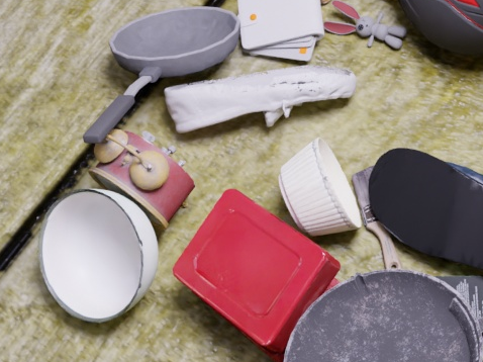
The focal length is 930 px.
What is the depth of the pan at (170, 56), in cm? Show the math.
Opposite edges: (83, 135), (239, 32)
Actual size parallel to the image plane ≈ 23.7 cm
Size in pixels = √((239 - 83)² + (135 - 32)²) = 187 px
Distance = focal length × actual size / size in pixels = 930 × 23.7 / 187 = 117.9 cm
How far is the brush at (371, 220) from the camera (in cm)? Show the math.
Opposite edges: (360, 171), (390, 269)
Actual size parallel to the image plane ≈ 12.2 cm
Size in pixels = √((390 - 360)² + (269 - 171)²) = 102 px
Distance = focal length × actual size / size in pixels = 930 × 12.2 / 102 = 111.2 cm
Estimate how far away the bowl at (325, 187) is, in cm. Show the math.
Opposite edges: (310, 142), (354, 230)
Actual size parallel to the image plane ≈ 11.5 cm
Size in pixels = √((354 - 310)² + (230 - 142)²) = 98 px
Distance = focal length × actual size / size in pixels = 930 × 11.5 / 98 = 109.1 cm
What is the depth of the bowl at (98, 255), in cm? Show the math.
Opposite edges: (98, 188), (98, 323)
Actual size parallel to the image plane ≈ 15.7 cm
Size in pixels = 323 - 188 = 135 px
Distance = focal length × actual size / size in pixels = 930 × 15.7 / 135 = 108.2 cm
